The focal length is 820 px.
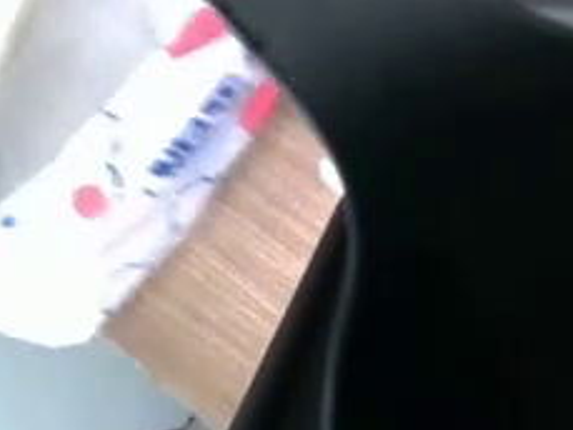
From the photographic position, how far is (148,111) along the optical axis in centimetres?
32.1

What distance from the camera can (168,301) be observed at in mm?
377

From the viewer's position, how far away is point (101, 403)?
1205 mm

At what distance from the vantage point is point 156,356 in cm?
37.2

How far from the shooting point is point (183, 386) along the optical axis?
0.363 m

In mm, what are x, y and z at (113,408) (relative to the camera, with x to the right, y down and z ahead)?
(-232, 271, 1196)

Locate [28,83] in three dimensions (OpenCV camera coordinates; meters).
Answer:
(-0.124, -0.065, 0.441)

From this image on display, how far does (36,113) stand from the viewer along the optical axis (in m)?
0.435

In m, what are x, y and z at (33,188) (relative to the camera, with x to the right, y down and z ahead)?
(-0.090, -0.009, 0.325)

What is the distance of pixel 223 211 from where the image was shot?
1.238 ft

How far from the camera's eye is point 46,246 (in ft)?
1.111

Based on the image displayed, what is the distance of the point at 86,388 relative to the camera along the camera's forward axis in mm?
1219
